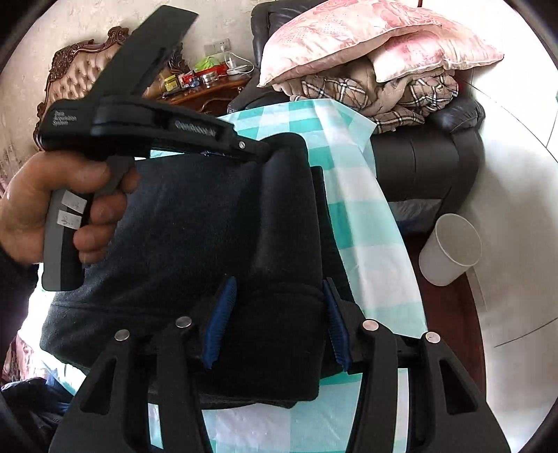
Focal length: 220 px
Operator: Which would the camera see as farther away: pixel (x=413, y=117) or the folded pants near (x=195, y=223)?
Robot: pixel (x=413, y=117)
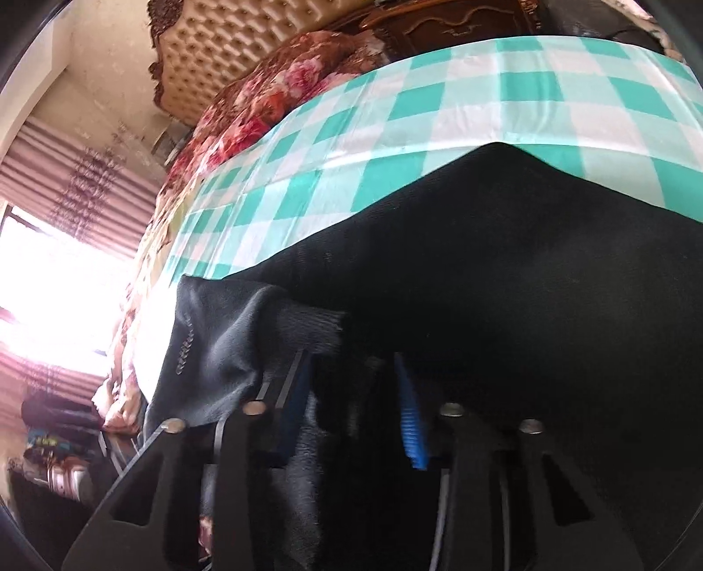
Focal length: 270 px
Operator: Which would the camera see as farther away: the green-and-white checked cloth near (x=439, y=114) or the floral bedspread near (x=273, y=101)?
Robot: the floral bedspread
